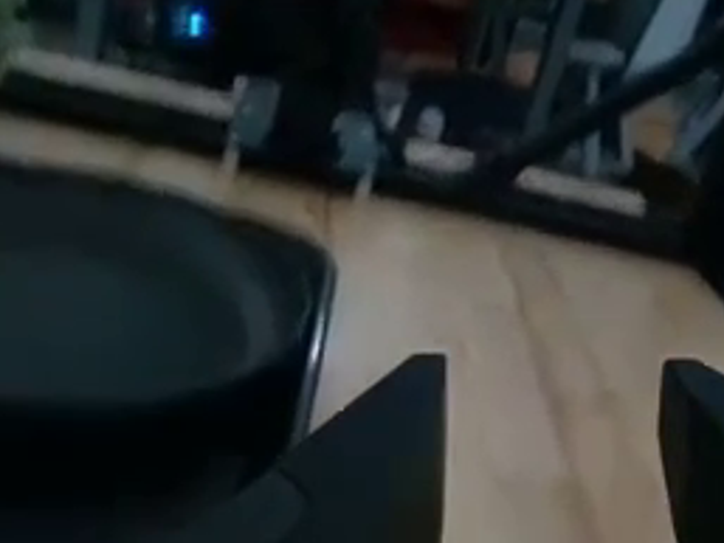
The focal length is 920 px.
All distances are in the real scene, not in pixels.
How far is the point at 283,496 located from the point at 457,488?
14.76 inches

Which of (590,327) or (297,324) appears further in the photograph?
(590,327)

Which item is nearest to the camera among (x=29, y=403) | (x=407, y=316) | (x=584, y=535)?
(x=29, y=403)

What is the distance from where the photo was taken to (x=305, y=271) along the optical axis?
1.802 feet

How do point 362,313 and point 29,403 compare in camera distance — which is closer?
point 29,403

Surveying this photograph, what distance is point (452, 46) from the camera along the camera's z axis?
2.76 metres

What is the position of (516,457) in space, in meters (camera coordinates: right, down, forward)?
(0.080, 0.095, 0.464)

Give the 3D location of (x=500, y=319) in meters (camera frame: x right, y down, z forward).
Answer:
(0.094, 0.032, 0.604)

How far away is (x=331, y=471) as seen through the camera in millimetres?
75

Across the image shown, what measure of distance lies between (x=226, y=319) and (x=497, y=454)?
0.551 feet

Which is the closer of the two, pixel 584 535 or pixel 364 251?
pixel 584 535

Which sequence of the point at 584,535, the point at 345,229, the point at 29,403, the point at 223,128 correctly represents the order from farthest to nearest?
the point at 223,128
the point at 345,229
the point at 584,535
the point at 29,403

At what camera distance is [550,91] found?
2.16 meters

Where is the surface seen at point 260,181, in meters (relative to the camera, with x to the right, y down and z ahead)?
(-0.077, -0.071, 0.737)

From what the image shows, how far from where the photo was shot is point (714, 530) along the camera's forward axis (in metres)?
0.09

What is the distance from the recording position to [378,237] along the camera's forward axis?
0.68 m

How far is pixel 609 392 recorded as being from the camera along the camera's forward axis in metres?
0.55

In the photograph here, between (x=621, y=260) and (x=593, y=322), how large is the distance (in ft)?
0.48

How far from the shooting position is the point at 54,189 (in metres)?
0.57

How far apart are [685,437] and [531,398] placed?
0.43m

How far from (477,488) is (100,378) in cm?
18.5

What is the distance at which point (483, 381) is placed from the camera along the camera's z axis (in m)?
0.53

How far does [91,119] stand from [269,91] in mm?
141
